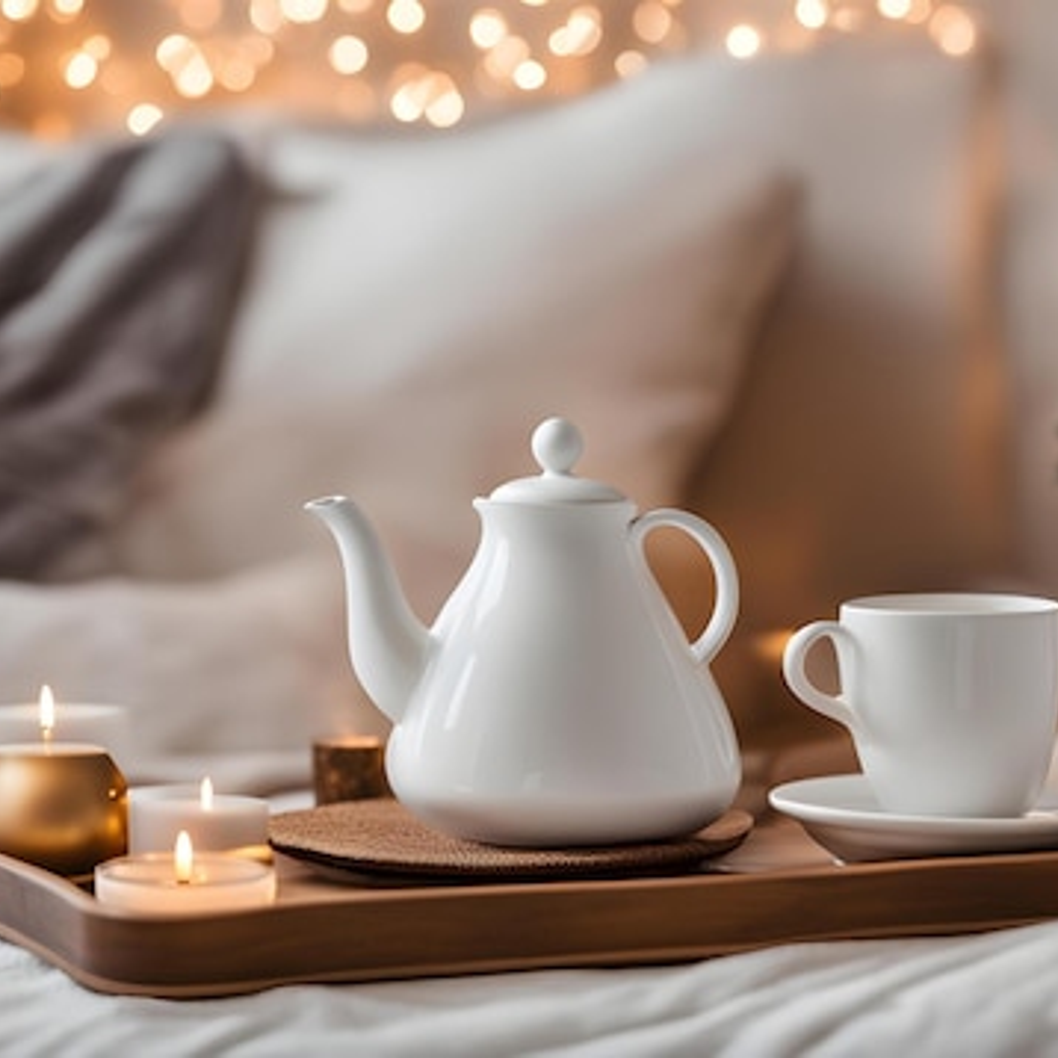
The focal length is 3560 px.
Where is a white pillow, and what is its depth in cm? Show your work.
Position in the image: (474, 329)
Opposite edges: (119, 536), (775, 164)
Size in the image = sqrt((775 - 119)^2 + (536 - 164)^2) = 754 px
Actual size ≈ 48.4 cm
Distance = focal length * actual size / size in the image = 3560 * 48.4 / 754 = 228.5 cm
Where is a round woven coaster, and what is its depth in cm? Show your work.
Position in the image: (465, 858)
Opposite edges: (270, 834), (731, 846)
Size in the image = sqrt((731 - 270)^2 + (846 - 834)^2) = 461 px
Actual size ≈ 17.3 cm
Distance = focal length * actual size / size in the image = 3560 * 17.3 / 461 = 133.6 cm
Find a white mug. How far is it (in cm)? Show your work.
Position in the image: (944, 695)
Opposite edges: (787, 642), (1053, 737)
Size in the image = sqrt((1053 - 787)^2 + (737 - 642)^2) = 282 px
Actual size ≈ 10.7 cm
Distance = focal length * actual size / size in the image = 3560 * 10.7 / 282 = 135.1 cm
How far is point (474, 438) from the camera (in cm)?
222.9
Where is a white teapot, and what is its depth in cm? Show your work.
Position in the image: (548, 669)
Opposite edges: (344, 497), (698, 828)
Size in the image = sqrt((698 - 344)^2 + (828 - 497)^2) = 485 px
Actual size ≈ 18.2 cm
Distance = focal length * actual size / size in the image = 3560 * 18.2 / 485 = 133.6 cm
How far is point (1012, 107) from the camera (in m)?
2.49
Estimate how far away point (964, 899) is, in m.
1.30
